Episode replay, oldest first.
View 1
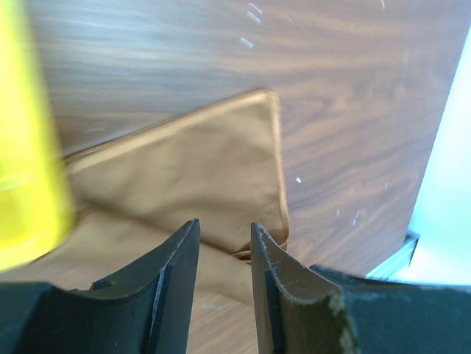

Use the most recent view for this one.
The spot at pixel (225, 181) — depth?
272 mm.
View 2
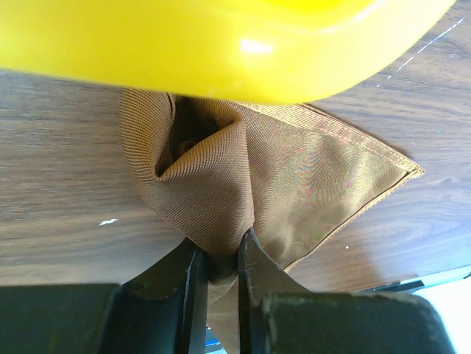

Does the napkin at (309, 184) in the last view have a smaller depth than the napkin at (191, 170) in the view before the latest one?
Yes.
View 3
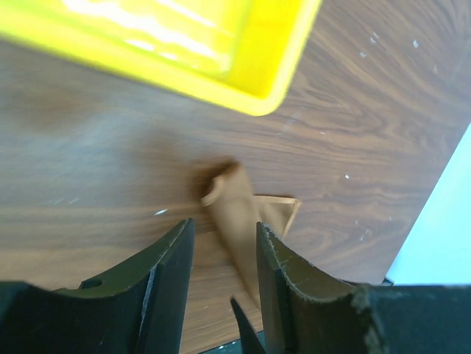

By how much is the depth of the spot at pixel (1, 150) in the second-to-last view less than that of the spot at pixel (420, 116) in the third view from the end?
369 mm.
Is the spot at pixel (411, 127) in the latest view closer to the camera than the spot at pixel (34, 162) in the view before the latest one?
No.
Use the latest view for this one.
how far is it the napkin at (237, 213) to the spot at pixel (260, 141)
80 mm.
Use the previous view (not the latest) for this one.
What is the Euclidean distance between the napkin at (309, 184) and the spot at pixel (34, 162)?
133 mm.
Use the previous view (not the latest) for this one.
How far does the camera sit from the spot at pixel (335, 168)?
162 mm.
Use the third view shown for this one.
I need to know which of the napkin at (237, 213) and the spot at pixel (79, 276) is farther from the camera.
The napkin at (237, 213).
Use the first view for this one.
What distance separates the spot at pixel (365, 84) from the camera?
347 mm.
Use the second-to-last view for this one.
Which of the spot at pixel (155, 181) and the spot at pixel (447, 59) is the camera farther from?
The spot at pixel (447, 59).
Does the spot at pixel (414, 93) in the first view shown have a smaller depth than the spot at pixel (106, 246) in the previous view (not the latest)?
No.
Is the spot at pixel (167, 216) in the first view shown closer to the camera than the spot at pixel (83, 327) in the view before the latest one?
No.
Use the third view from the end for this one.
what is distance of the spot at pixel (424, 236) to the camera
666 mm.
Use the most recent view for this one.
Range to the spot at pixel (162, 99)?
222 mm.
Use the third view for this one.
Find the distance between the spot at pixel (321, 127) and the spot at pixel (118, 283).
310 mm.
